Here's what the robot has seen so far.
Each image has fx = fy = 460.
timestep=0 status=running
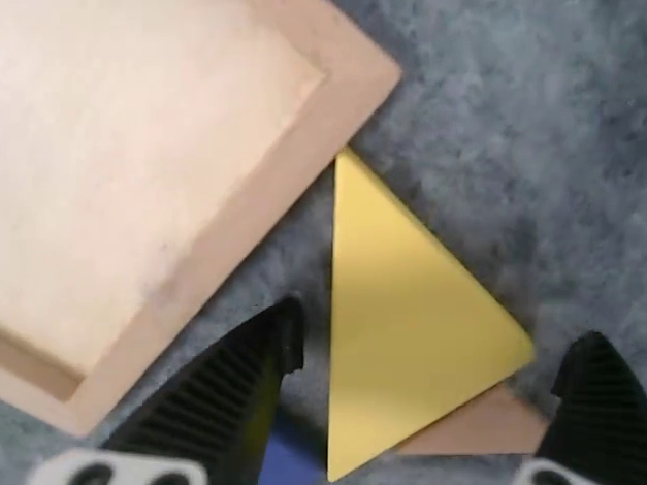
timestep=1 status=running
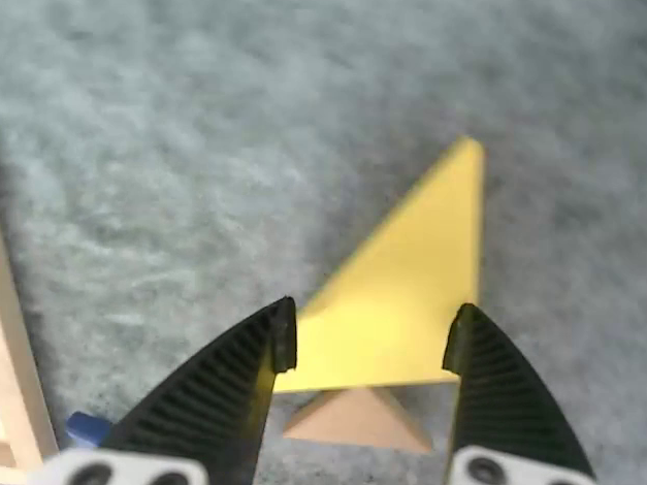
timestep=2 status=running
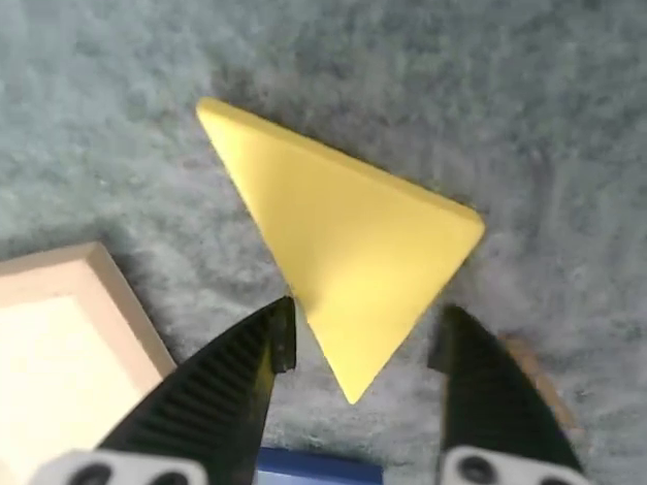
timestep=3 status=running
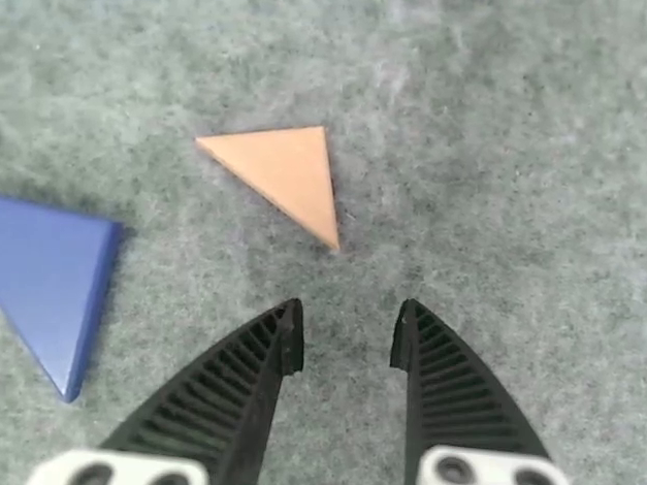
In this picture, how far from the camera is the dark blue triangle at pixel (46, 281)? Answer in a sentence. It's 4.7 in away.
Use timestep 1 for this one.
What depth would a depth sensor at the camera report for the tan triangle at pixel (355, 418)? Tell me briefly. Approximately 6.0 in.
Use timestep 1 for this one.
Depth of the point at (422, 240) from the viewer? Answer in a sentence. I'd estimate 4.8 in.
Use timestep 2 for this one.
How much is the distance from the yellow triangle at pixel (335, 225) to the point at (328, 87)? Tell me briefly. roughly 1.2 in
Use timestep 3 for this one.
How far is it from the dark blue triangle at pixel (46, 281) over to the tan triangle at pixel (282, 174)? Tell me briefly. Roughly 2.6 in.
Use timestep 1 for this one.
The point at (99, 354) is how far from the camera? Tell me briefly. 5.9 in or so.
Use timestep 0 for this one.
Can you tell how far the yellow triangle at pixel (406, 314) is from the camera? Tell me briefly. Depth: 4.2 in.
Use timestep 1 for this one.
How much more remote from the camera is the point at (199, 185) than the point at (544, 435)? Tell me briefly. About 1.7 in further away.
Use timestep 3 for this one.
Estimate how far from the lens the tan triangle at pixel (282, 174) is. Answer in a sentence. That's 4.9 in.
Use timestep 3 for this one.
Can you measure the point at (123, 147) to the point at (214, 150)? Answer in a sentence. My estimate is 1.1 in.
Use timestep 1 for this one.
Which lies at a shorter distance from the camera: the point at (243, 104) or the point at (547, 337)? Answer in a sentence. The point at (243, 104) is the nearer one.
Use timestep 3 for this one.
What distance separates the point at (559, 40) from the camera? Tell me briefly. 5.6 in or so.
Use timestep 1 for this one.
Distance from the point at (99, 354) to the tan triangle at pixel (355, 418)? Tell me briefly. Around 3.3 in.
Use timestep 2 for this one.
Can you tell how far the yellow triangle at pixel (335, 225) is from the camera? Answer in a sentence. The depth is 4.2 in.
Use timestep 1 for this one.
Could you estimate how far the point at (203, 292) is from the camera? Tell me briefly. About 5.4 in.
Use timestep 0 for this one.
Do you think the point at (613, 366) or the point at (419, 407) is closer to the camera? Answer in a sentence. The nearer one is the point at (613, 366).
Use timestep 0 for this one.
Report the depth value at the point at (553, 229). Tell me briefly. 4.1 in from the camera.
